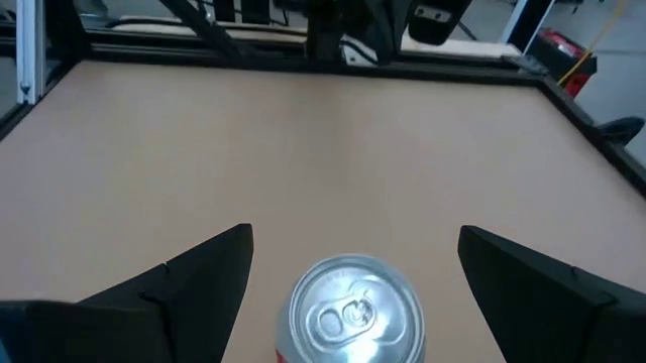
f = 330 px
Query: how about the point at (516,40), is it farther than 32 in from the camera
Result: Yes
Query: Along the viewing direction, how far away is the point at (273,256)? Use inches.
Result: Roughly 11.1 in.
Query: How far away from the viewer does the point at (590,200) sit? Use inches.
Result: Close to 14.8 in.
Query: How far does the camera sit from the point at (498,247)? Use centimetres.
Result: About 8.6 cm.
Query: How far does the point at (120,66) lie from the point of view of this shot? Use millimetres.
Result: About 475 mm.
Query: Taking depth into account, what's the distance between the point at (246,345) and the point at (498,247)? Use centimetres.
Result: approx 20.0 cm
